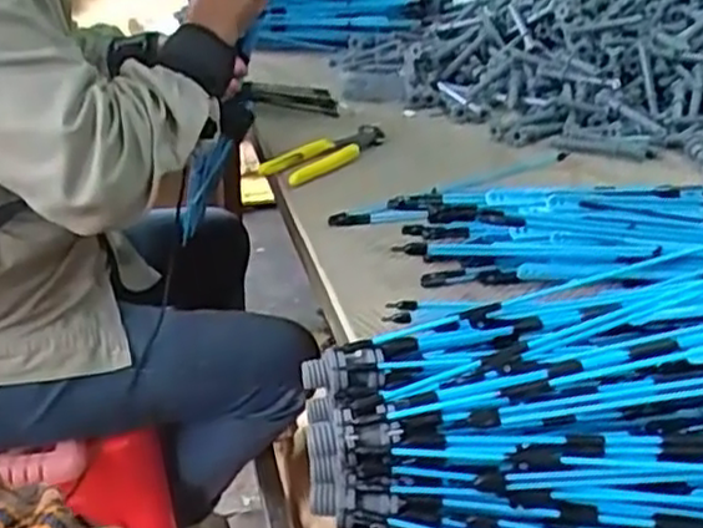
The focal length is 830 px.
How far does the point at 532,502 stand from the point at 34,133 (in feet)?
1.561

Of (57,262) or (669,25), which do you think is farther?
(669,25)

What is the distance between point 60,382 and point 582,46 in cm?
69.7

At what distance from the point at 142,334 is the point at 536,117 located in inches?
19.20

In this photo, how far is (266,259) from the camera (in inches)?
92.23

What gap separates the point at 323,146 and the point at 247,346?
0.775 feet

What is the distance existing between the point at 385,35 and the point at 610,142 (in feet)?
1.291

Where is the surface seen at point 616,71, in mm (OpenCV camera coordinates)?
(299, -218, 961)

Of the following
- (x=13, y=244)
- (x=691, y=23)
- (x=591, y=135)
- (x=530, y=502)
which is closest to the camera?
(x=530, y=502)

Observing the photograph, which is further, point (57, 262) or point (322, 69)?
point (322, 69)

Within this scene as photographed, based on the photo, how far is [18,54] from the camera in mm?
644

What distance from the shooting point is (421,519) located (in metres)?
0.347

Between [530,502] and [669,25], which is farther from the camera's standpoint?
[669,25]

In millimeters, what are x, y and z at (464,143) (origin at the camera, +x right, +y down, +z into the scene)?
(119, -127, 887)

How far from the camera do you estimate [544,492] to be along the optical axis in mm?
333

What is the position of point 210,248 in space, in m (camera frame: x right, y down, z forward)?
(-0.192, -0.021, 1.118)

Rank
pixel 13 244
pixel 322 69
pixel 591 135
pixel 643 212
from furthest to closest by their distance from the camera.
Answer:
pixel 322 69 > pixel 591 135 > pixel 13 244 > pixel 643 212

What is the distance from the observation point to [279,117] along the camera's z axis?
3.043ft

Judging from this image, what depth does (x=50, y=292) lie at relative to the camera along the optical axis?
0.835 meters

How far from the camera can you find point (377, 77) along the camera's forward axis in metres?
1.078

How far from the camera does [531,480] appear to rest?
33.1 centimetres

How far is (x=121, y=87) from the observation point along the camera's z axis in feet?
2.217

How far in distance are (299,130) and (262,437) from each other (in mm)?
353
